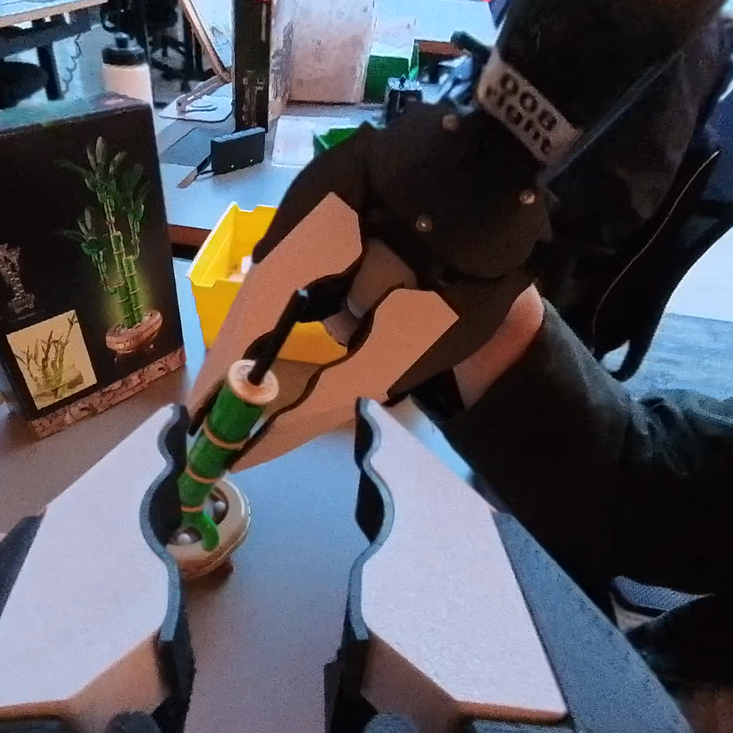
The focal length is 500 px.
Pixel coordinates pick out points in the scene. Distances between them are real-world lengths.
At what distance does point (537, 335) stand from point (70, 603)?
1.033 feet

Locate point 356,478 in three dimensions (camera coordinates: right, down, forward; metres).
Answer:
(-0.015, 0.115, 0.487)

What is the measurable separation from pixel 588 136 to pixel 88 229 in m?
0.386

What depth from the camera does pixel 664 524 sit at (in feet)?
1.292

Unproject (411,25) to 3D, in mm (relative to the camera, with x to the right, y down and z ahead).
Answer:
(90, -950, 1716)

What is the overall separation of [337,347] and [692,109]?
2.503ft

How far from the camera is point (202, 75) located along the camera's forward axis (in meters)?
4.586

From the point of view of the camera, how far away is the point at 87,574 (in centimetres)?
6.8

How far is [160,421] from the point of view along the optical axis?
0.114 meters

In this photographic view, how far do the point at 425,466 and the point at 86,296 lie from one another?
1.434 ft

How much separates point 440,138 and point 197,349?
1.530 ft

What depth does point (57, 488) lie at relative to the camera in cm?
41.1

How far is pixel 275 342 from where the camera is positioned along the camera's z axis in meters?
0.148

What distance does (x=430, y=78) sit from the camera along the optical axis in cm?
187.7

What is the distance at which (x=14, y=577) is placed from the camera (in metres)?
0.066

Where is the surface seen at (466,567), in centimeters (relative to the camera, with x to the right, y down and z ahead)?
(1.5, 3.4, 8.1)

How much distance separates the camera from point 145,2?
430.7cm
